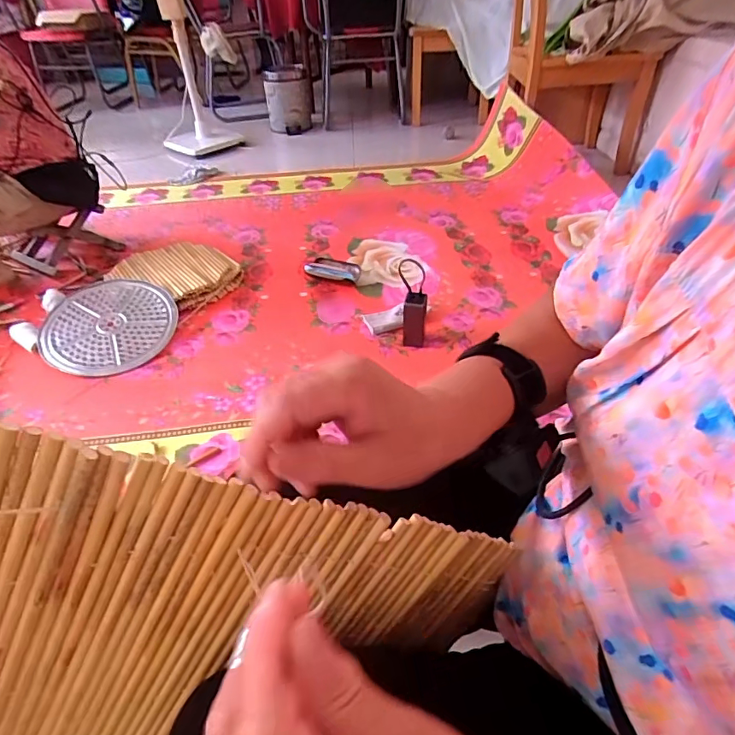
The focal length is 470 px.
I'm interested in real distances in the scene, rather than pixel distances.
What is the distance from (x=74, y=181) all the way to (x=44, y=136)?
5.25 inches

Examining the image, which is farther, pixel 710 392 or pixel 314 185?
pixel 314 185

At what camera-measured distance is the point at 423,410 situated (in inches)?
10.12

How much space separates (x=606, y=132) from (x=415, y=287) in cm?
143.9

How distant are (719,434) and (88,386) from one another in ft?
3.968

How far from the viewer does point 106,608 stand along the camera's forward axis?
11.36 inches

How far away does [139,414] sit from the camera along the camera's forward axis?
103.6 cm

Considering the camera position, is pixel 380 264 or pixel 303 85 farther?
pixel 303 85

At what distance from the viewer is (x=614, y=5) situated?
5.400ft

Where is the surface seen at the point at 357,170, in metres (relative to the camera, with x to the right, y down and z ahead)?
(-0.043, -0.872, 2.098)

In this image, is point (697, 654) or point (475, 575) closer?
point (697, 654)

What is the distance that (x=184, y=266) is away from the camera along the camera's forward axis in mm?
1443

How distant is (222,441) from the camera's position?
961 millimetres

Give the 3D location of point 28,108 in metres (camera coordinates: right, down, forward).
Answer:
(-0.922, -0.704, 1.291)

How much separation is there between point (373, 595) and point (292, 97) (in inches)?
102.89

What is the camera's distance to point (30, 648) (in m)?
0.287

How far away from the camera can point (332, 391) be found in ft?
0.774

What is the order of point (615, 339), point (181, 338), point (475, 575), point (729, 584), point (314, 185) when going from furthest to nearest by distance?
point (314, 185) > point (181, 338) > point (475, 575) > point (615, 339) > point (729, 584)

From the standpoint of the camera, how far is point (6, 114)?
1259mm

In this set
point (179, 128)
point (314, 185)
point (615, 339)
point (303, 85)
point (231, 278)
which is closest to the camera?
point (615, 339)

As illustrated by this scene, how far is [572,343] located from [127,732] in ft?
1.483

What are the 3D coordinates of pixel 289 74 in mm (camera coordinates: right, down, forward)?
(-391, -1465, 2374)

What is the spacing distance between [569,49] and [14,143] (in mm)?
1832
